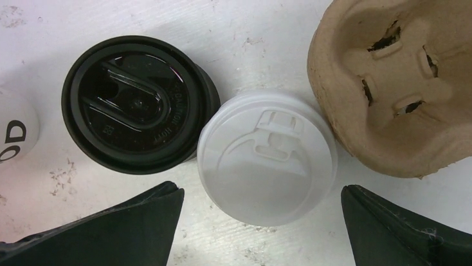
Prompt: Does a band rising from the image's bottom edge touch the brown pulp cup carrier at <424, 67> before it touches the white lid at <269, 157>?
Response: no

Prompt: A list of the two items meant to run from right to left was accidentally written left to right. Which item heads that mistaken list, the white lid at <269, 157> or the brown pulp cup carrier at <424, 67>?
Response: the white lid

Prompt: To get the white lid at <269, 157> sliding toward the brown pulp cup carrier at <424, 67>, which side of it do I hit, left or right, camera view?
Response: left

